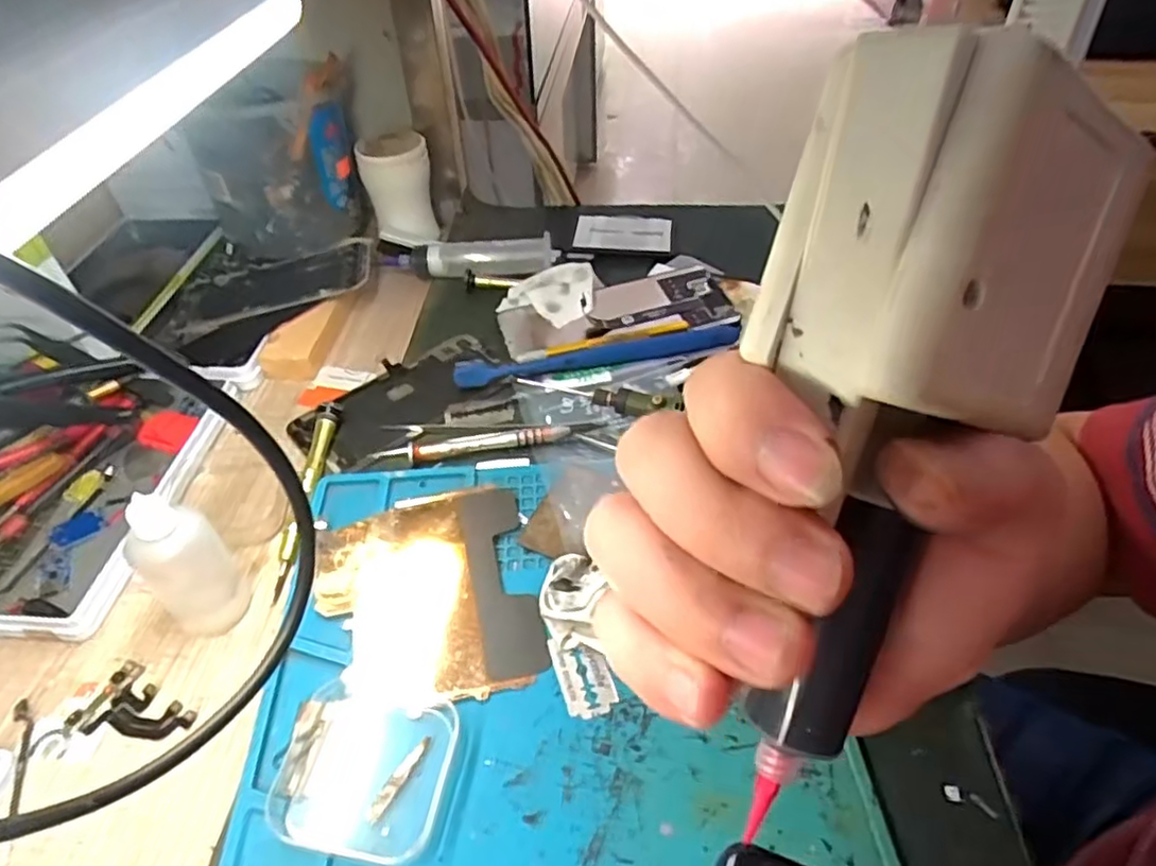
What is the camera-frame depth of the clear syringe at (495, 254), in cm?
53.5
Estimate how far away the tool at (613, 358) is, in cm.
45.1
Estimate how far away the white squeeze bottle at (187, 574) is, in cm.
31.7
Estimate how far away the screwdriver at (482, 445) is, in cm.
40.5
